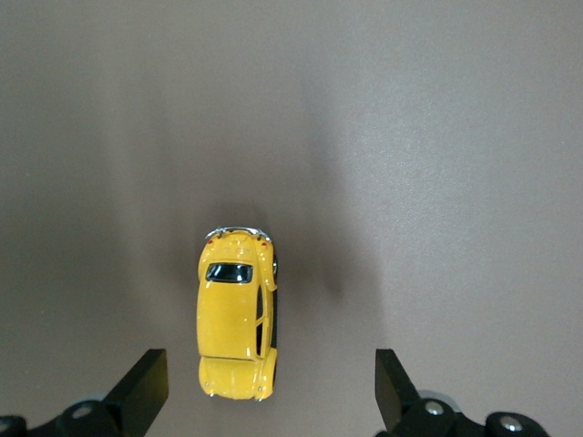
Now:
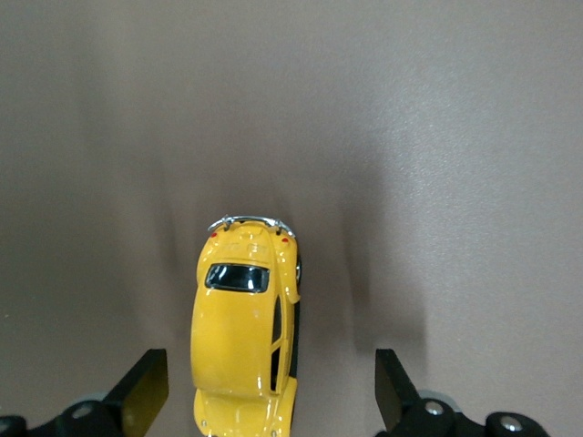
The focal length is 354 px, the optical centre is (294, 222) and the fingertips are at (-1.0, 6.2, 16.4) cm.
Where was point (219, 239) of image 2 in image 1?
[215, 245]
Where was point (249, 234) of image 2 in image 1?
[236, 240]
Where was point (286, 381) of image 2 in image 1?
[268, 350]
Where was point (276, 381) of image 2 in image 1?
[260, 348]
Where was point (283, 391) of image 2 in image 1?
[266, 357]
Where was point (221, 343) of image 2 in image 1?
[218, 323]
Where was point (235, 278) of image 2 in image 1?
[228, 273]
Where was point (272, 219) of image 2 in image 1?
[254, 229]
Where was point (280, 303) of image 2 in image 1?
[261, 290]
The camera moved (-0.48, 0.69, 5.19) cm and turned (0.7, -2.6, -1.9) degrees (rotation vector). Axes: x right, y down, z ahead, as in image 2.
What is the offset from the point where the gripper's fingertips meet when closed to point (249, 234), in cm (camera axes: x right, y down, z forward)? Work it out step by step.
Match in image 1: (236, 240)
Lens distortion: small
Without the rotation = (236, 240) rotated by (-0.7, 2.6, 1.9) degrees = (252, 243)
Disparity in y = 243 - 234 = 9 px, too small to triangulate
Estimated depth ≈ 15.4 cm
Right of the camera = (x - centre x) × depth / focal length = (249 - 294) × 15.4 / 354 = -2.0 cm
Down from the camera = (y - centre y) × depth / focal length = (234 - 222) × 15.4 / 354 = 0.5 cm
From the fingertips = (right, down, depth) - fingertips = (-2.0, 0.5, 15.4) - (-1.0, 6.2, 16.4) = (-1.0, -5.7, -1.0) cm
Between the fingers? no
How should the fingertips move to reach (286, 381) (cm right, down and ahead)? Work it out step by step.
Match in image 1: (268, 350)
Lens distortion: small
Without the rotation = (268, 350) rotated by (-0.7, 2.6, 1.9) degrees = (280, 354)
Disparity in y = 354 - 381 = -27 px
Pixels from centre = 354 - 222 = 132 px
Depth = (focal length × move down - pixels from centre × move ahead) / disparity = (354 × 0.69 - 132 × 5.19) / (-27) = (244.26 - 685.08) / (-27) = -440.82 / (-27) = 16.3 cm
Right of the camera = (x - centre x) × depth / focal length = (286 - 294) × 16.3 / 354 = -0.4 cm
Down from the camera = (y - centre y) × depth / focal length = (381 - 222) × 16.3 / 354 = 7.3 cm
From the fingertips = (right, down, depth) - fingertips = (-0.4, 7.3, 16.3) - (-1.0, 6.2, 16.4) = (0.6, 1.1, -0.1) cm
Between the fingers? maybe
